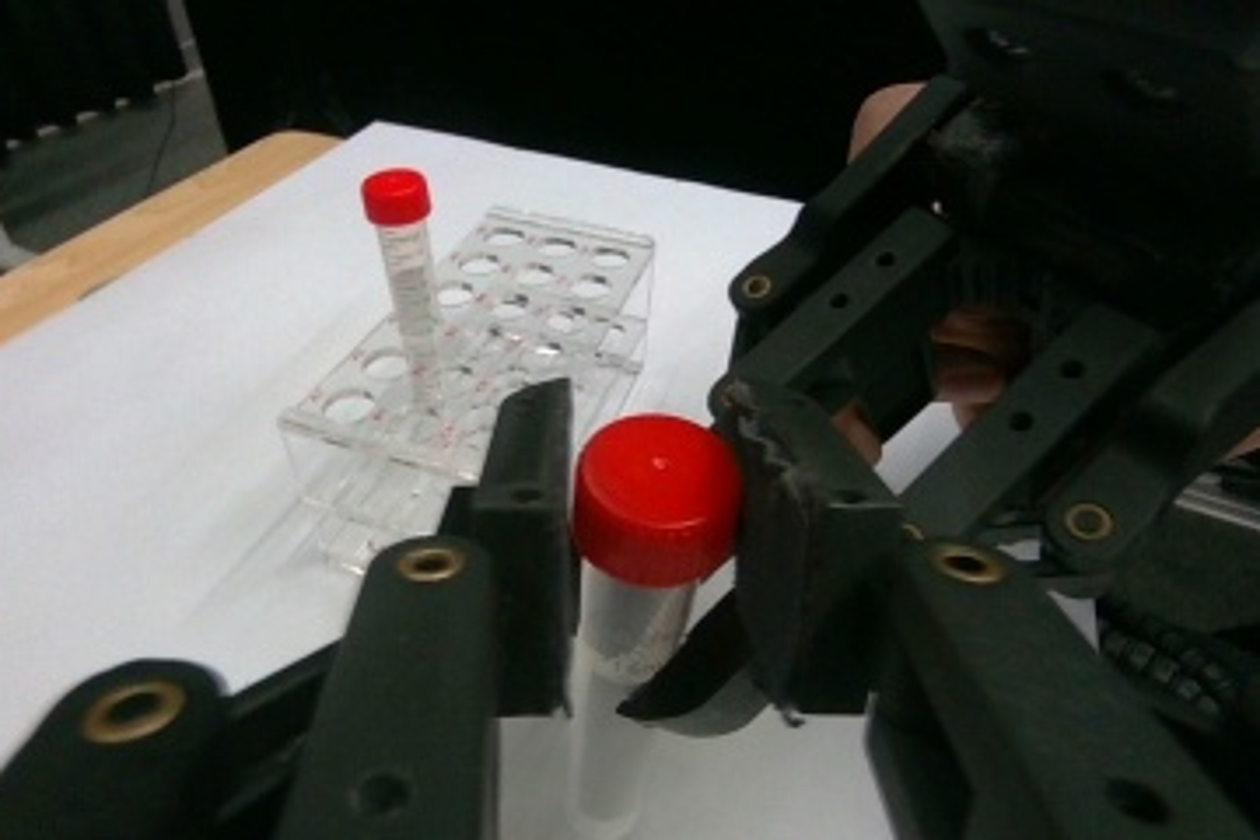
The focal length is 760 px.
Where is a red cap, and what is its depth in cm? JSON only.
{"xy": [656, 512], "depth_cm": 9.6}
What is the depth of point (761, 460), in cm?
9.3
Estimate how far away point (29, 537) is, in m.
0.292
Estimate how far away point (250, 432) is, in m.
0.338
